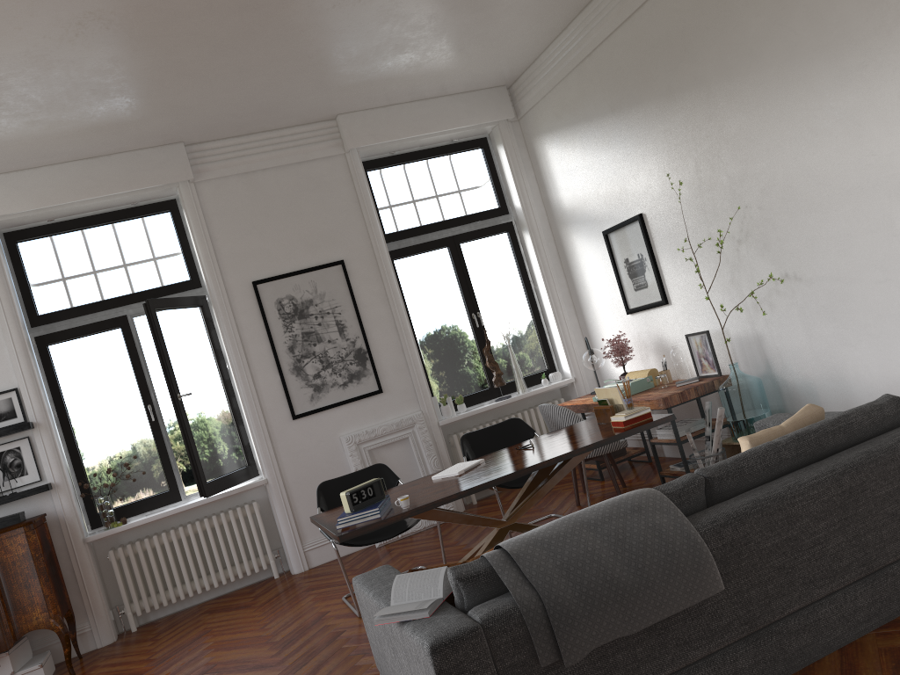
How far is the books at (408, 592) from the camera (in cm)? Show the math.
Endpoints: (375, 624), (447, 567)
Actual size: about 34.0 cm
Size in the image = sqrt((447 - 375)^2 + (624 - 567)^2) = 92 px
Focal length: about 780 px
Depth = focal length * actual size / size in the image = 780 * 34.0 / 92 = 288.3 cm
